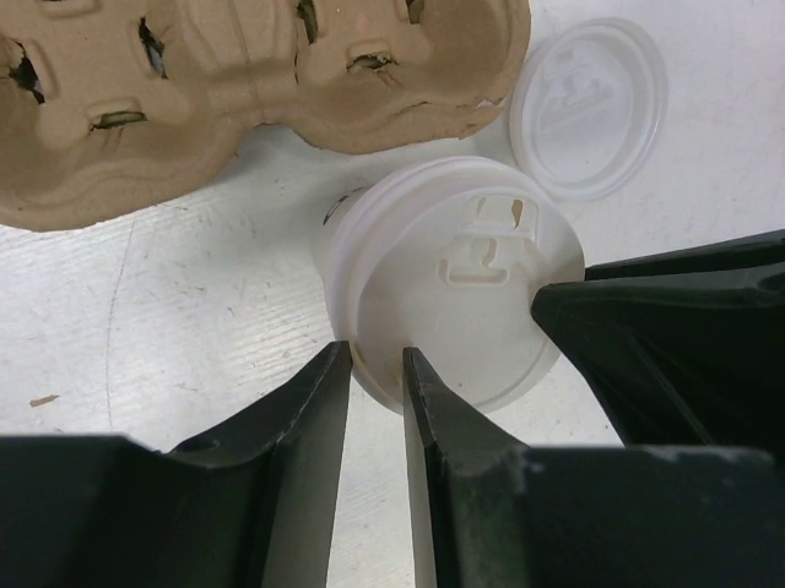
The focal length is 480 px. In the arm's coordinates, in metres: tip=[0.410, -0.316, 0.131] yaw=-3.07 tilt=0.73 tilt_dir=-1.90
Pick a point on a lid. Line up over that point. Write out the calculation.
Lid: at (590, 98)
Spot straight below the gripper: (373, 354)
Error right in the image ≈ 0.153 m
Error up in the image ≈ 0.099 m
Image right, in the arm's axes = (cos(yaw), sin(yaw)) = (cos(-3.07), sin(-3.07)) = (-0.997, -0.072)
Image up, in the arm's axes = (-sin(yaw), cos(yaw)) = (0.072, -0.997)
Move = error right * image right + error up * image up = 0.153 * (-0.997, -0.072) + 0.099 * (0.072, -0.997) = (-0.145, -0.110) m
New position = tip + move = (0.410, -0.316) + (-0.145, -0.110) = (0.265, -0.426) m
Length of the move = sqrt((-0.145)^2 + (-0.110)^2) = 0.182 m
Lined up to begin with (within 0.02 m)? 0.182 >= 0.02, so no
